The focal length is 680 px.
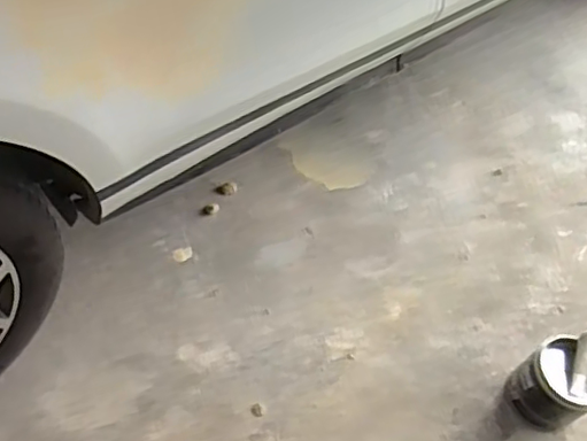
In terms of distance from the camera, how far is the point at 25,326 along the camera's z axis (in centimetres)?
130.1

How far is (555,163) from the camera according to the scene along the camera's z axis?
189.1cm

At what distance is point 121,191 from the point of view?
47.18 inches

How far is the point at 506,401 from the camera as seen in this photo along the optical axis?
1.485m

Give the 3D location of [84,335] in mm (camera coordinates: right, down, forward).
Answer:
(-469, 259, 1506)

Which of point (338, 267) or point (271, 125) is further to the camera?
point (338, 267)

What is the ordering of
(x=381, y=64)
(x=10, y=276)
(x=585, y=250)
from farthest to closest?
(x=585, y=250) → (x=381, y=64) → (x=10, y=276)

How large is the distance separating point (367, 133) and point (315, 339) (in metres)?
0.656

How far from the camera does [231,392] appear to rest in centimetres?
147.0

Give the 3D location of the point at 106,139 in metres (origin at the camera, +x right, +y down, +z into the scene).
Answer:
(-0.295, -0.128, 1.058)

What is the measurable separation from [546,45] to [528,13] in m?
0.128

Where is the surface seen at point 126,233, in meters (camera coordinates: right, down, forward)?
(-0.409, 0.033, 1.652)

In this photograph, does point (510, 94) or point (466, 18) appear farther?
point (510, 94)

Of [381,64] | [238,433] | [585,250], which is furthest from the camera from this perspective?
[585,250]

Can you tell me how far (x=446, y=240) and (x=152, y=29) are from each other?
3.306ft

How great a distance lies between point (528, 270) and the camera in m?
1.698

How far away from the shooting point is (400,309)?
5.294 feet

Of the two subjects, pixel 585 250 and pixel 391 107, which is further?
pixel 391 107

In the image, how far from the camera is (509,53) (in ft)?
7.019

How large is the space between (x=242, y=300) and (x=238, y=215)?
247 mm

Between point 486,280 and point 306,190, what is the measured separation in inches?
19.99

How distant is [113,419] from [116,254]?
0.406 metres

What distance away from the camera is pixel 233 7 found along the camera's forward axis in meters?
1.093
